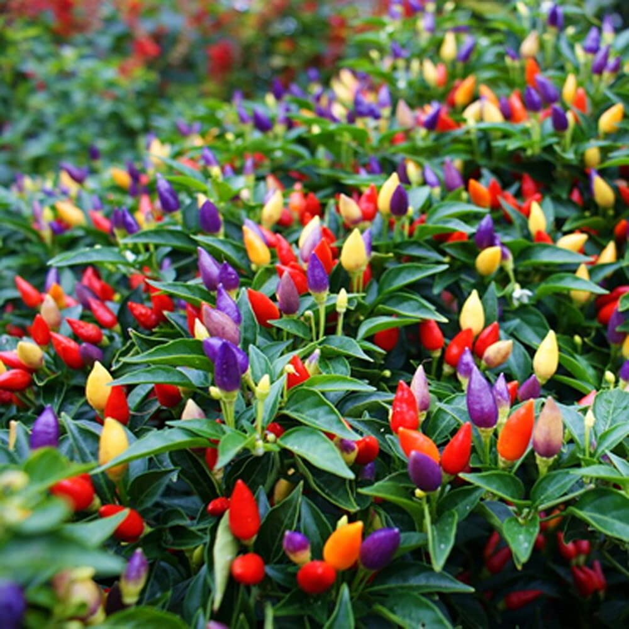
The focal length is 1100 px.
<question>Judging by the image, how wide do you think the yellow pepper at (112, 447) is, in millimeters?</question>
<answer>12 mm.</answer>
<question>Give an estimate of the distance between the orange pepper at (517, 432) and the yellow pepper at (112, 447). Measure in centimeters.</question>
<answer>16.6 cm.</answer>
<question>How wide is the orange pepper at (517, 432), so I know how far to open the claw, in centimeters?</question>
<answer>1.2 cm.</answer>
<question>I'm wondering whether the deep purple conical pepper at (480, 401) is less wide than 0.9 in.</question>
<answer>Yes.</answer>
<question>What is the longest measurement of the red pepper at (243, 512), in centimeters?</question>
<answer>2.5 cm.</answer>
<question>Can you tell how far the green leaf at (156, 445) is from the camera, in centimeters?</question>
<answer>43.5 cm.</answer>
